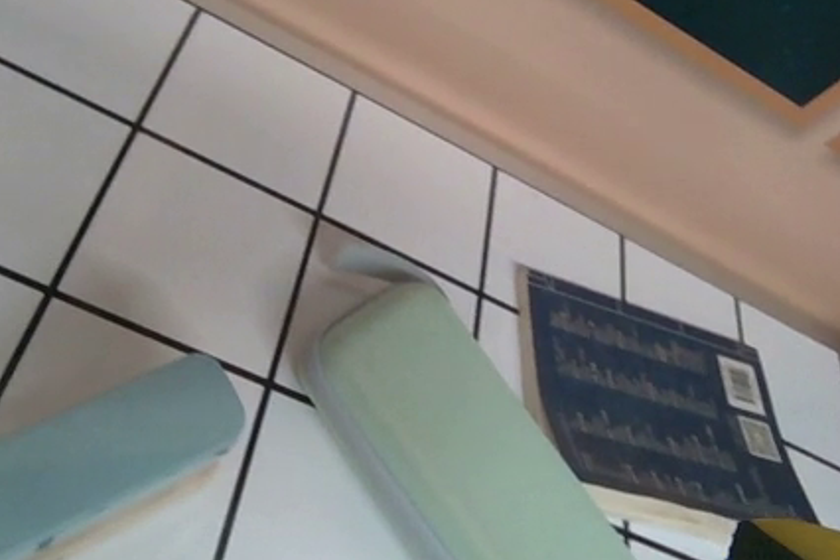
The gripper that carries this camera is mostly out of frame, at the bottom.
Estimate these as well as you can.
The axial distance from the jaws to the book is 28.2cm.
The left/right gap between the gripper fingers and the book measures 17.1cm to the right.
